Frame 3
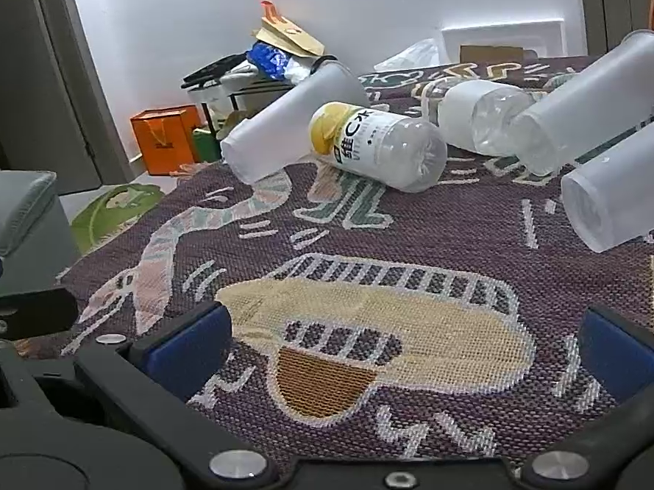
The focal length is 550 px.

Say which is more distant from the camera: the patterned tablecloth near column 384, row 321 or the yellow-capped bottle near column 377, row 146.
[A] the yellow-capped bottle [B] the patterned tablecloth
A

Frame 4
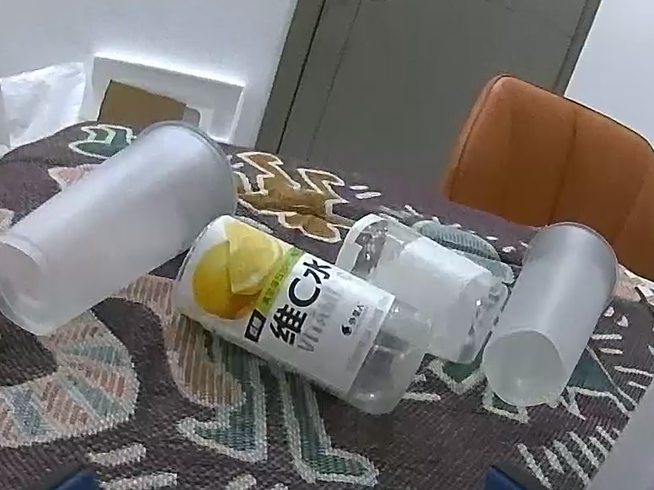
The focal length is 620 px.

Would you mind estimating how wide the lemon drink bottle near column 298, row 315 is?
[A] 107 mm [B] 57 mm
B

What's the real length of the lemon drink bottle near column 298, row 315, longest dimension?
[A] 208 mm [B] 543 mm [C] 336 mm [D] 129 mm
D

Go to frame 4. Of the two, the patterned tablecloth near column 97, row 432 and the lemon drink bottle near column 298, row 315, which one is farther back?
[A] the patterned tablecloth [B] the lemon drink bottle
B

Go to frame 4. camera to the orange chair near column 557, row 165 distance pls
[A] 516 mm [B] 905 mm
B

